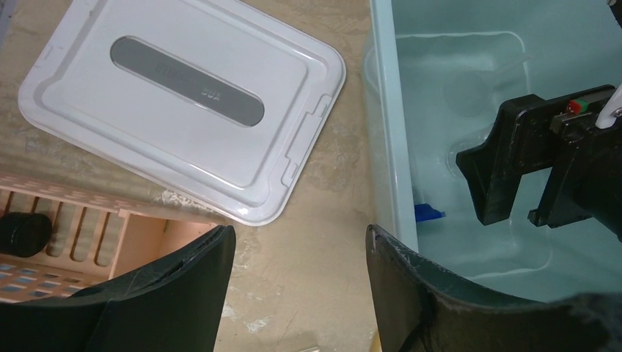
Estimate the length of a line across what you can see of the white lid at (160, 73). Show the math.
True span ≈ 28.8 cm
Endpoints: (58, 26), (312, 145)
Apparent span = √((312 - 58)² + (145 - 26)²) = 280 px
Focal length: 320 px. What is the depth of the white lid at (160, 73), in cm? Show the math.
Depth = focal length · true span / apparent span = 320 · 28.8 / 280 = 32.9 cm
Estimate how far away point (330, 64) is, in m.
0.345
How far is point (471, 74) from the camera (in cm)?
36.9
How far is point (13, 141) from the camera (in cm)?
32.0
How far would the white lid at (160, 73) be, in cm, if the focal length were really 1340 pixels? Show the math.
Depth = focal length · true span / apparent span = 1340 · 28.8 / 280 = 137.8 cm
